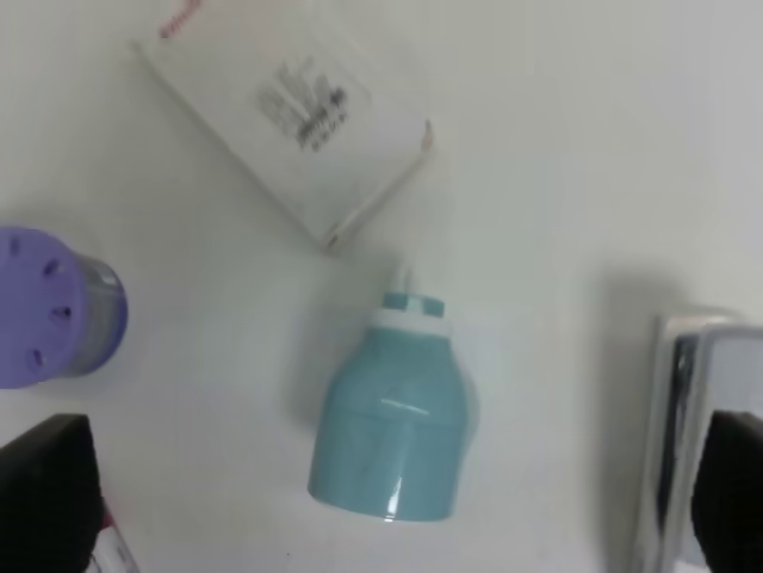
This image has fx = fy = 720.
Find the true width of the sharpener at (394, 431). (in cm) 5.6 cm
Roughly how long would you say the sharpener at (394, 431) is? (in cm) 8.9 cm
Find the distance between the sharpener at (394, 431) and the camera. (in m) 0.270 m
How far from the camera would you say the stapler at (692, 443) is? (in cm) 27.2 cm
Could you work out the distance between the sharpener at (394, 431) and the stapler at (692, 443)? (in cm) 11.2 cm
